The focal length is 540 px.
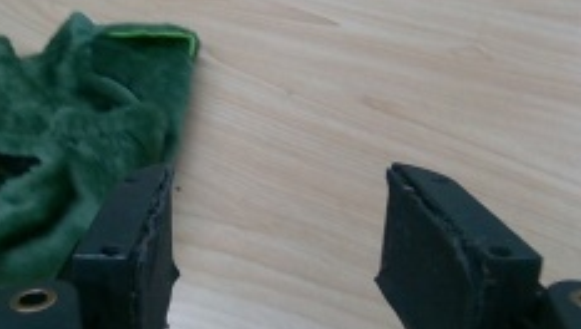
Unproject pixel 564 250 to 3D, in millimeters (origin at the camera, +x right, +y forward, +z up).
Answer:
(103, 216, -33)

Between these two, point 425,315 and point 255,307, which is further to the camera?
point 255,307

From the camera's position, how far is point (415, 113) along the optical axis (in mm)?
265

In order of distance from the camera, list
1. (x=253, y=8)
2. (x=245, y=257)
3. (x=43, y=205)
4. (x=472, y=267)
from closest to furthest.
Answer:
(x=472, y=267)
(x=43, y=205)
(x=245, y=257)
(x=253, y=8)

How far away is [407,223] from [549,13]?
27.2 cm

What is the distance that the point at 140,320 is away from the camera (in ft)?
0.233

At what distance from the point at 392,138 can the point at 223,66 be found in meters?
0.098

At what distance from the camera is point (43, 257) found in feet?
0.590

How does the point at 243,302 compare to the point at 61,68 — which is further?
the point at 61,68

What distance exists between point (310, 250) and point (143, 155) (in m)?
0.075

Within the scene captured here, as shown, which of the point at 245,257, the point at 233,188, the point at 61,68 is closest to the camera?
the point at 245,257

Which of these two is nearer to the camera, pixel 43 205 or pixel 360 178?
pixel 43 205

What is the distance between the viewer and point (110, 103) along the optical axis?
24.1 cm

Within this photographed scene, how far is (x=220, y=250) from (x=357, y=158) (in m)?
0.075

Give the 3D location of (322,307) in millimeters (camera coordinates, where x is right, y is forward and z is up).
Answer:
(11, 200, -52)

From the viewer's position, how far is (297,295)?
0.202m

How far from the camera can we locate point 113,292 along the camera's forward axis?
69 mm

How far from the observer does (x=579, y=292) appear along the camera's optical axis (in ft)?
0.232

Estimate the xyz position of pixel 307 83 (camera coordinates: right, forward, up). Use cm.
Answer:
(0.8, 28.0, 4.1)

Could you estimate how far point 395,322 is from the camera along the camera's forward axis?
7.71 inches

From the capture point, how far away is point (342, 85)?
0.278m

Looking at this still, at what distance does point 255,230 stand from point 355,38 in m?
0.137

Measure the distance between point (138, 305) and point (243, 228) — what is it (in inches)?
5.97
